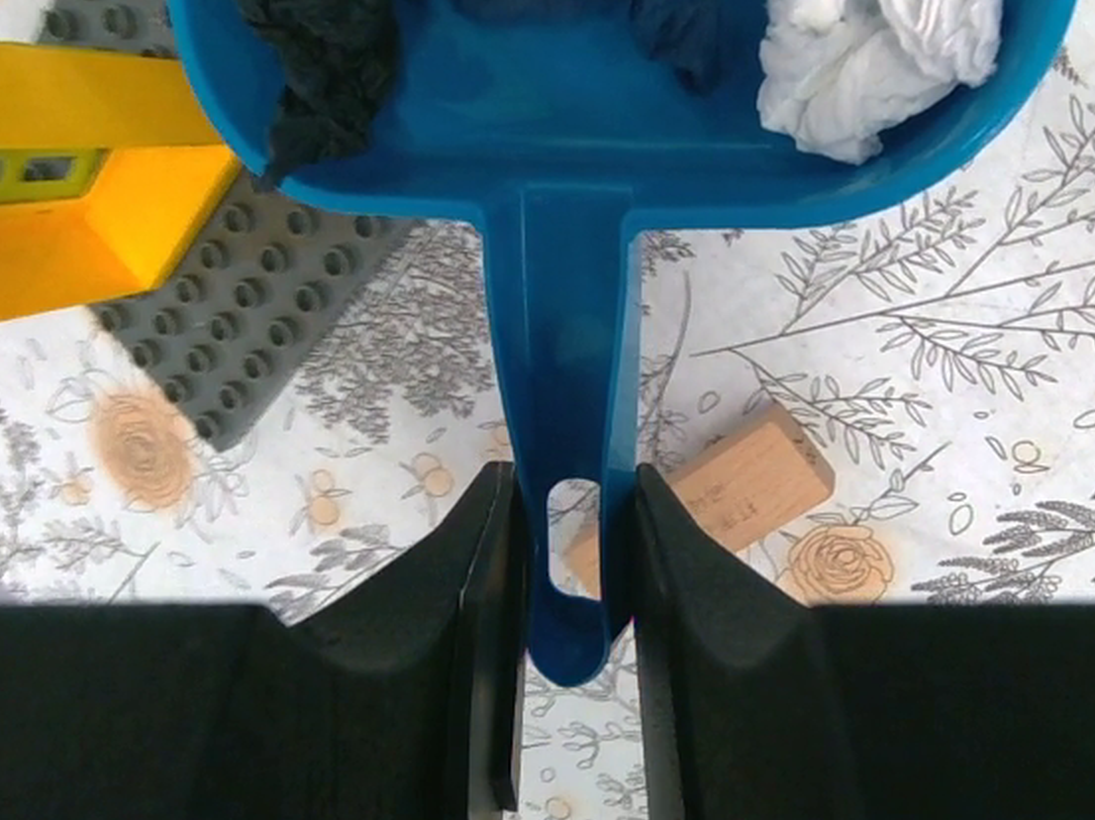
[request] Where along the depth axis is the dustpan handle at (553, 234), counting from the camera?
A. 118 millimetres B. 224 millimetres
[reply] A
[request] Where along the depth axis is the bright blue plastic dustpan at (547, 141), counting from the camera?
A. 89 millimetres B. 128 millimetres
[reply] B
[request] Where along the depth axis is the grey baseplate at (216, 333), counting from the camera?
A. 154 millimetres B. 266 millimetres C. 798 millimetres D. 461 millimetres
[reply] B
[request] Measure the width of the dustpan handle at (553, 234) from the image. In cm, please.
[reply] 1.8 centimetres
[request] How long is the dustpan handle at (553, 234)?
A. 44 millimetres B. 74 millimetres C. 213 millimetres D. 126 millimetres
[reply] B
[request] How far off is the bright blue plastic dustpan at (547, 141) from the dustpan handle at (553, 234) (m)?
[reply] 0.019 metres
